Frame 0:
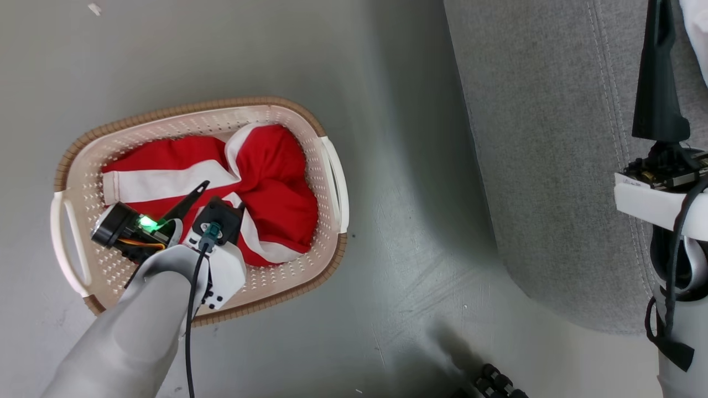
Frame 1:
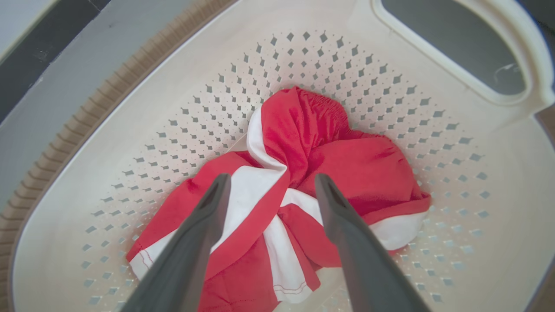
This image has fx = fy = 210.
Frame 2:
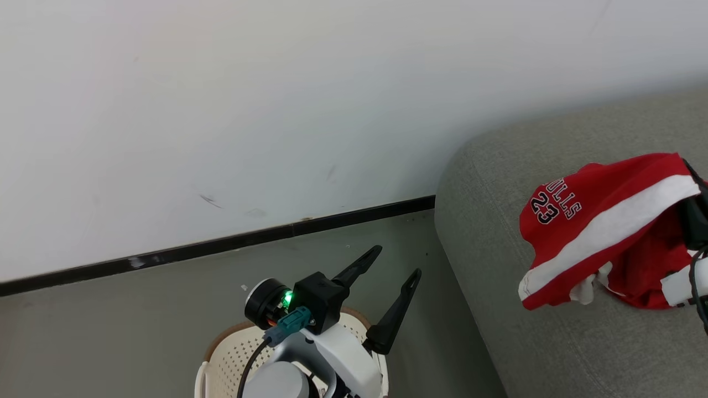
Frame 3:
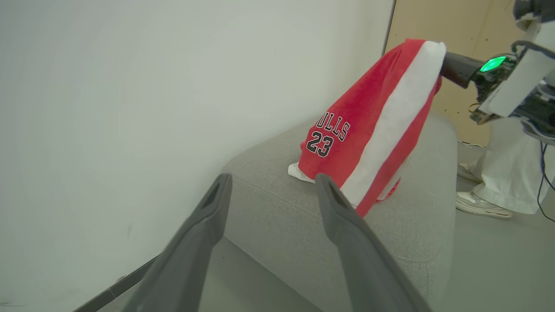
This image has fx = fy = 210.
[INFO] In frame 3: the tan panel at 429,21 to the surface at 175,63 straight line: 163.0 cm
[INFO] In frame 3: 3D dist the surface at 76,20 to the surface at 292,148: 50.5 cm
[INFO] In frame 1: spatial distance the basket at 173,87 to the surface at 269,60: 8.2 cm
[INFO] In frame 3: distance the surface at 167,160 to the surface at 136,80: 20.8 cm
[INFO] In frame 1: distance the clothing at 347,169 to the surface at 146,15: 37.3 cm
